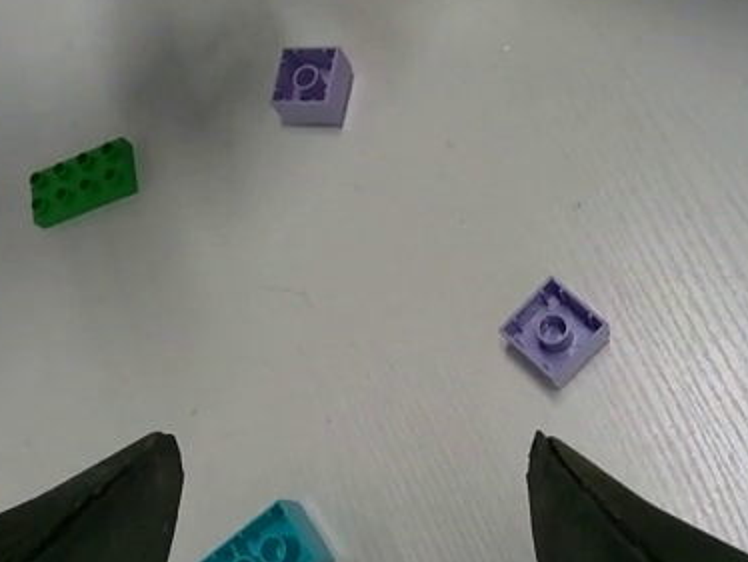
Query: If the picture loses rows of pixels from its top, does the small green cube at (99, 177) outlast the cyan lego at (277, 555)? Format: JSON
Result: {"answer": "no"}
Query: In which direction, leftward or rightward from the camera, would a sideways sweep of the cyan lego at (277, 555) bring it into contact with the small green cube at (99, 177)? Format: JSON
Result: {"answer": "leftward"}
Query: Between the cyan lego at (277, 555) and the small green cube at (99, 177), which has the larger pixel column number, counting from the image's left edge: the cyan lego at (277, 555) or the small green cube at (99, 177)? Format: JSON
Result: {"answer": "the cyan lego"}
